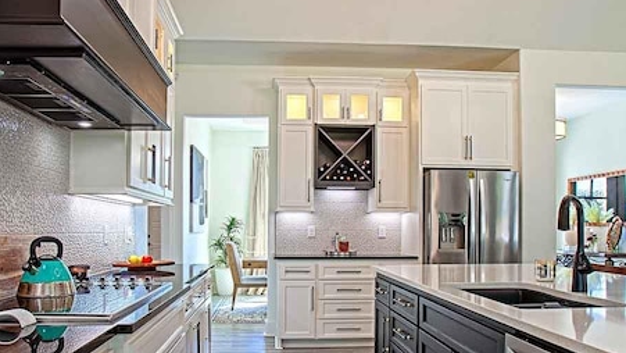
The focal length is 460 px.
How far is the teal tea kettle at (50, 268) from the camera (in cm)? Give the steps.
Endpoints: (46, 235), (46, 298)
True size ~ 22.8 cm
Apparent size = 298 - 235 = 63 px
Distance = focal length * true size / apparent size = 460 * 22.8 / 63 = 166.5 cm
